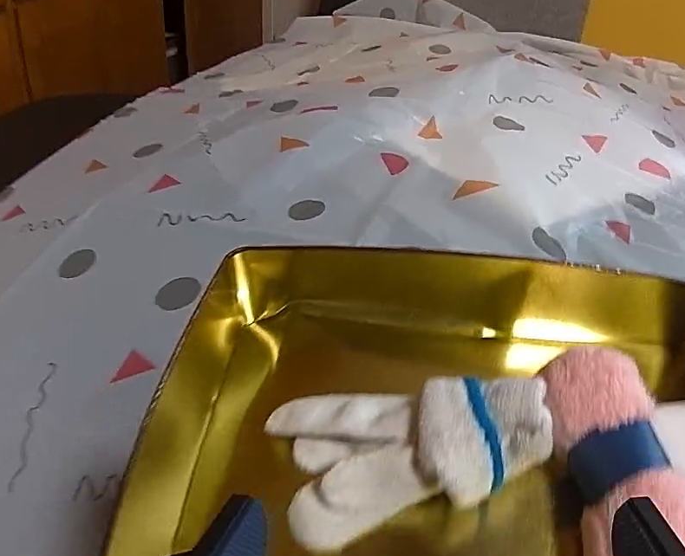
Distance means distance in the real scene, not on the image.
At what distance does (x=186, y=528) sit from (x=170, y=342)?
0.122 meters

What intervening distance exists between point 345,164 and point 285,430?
0.272 meters

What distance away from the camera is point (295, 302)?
1.001ft

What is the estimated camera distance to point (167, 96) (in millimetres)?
650

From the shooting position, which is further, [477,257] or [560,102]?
[560,102]

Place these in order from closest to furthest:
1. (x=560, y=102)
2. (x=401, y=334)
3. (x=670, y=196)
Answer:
(x=401, y=334)
(x=670, y=196)
(x=560, y=102)

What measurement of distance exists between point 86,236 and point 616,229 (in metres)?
0.426

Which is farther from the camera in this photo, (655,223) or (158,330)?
(655,223)

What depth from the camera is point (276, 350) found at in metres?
0.293

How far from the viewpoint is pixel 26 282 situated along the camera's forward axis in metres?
0.360

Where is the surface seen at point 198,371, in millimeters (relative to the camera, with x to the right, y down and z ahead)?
(-69, 42, 244)

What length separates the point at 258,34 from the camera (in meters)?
1.422

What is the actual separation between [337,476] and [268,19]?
4.920 ft

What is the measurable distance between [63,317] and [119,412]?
0.104 metres

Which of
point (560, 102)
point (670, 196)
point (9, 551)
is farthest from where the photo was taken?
point (560, 102)

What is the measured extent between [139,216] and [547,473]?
1.157 feet

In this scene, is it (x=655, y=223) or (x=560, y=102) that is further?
(x=560, y=102)

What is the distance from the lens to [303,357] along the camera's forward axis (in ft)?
0.945

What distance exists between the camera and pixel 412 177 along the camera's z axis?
1.397ft

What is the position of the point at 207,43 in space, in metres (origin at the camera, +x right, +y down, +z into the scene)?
(-0.357, -0.596, 1.233)

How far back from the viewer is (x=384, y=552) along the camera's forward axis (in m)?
0.198

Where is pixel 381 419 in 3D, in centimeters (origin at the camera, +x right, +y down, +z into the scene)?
(1.6, 5.9, 21.5)

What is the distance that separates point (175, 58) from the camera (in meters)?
1.193
